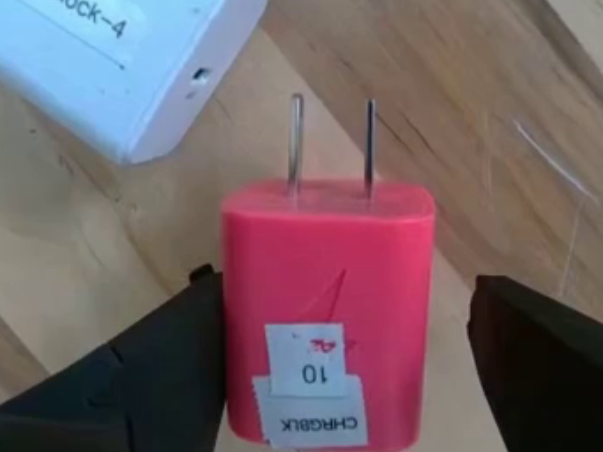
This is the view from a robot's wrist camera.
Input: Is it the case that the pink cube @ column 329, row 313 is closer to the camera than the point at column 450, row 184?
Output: Yes
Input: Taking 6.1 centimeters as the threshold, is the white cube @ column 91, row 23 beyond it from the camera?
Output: Yes
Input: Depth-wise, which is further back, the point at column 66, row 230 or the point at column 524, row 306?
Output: The point at column 66, row 230
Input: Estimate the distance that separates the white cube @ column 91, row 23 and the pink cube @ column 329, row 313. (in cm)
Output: 6 centimeters
